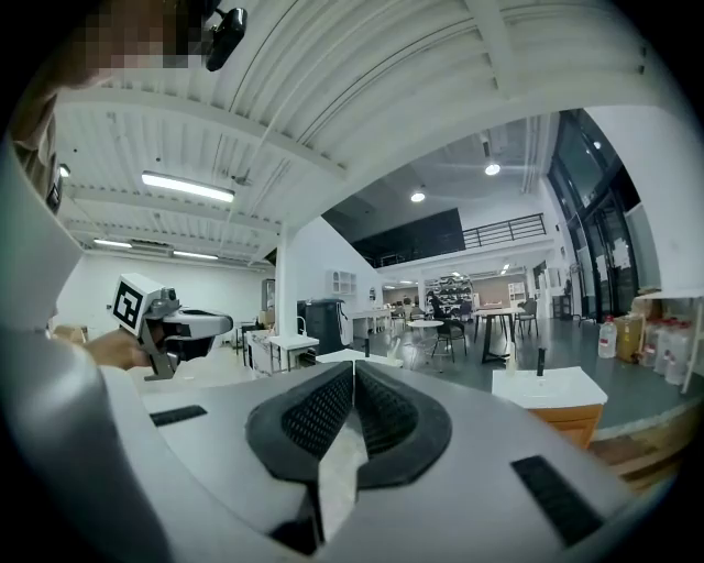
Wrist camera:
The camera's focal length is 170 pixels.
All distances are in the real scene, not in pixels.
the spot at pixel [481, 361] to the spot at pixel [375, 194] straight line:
7.56m
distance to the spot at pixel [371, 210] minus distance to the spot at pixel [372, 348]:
5.07m
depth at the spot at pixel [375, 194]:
7.31m
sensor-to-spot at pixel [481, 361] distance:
2.01m
